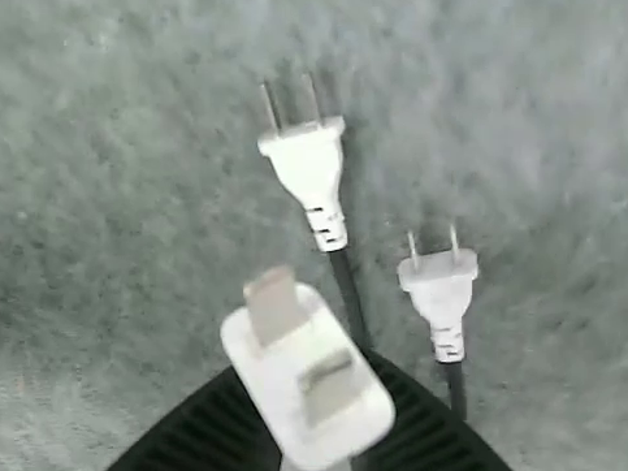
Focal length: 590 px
The image puts the grey carpet at x=607, y=98 at a depth of 6.7 inches.
The camera sees the spot at pixel x=525, y=380 at a depth of 8.6 inches.
The distance from the camera to the spot at pixel x=89, y=214 is 7.7 inches.
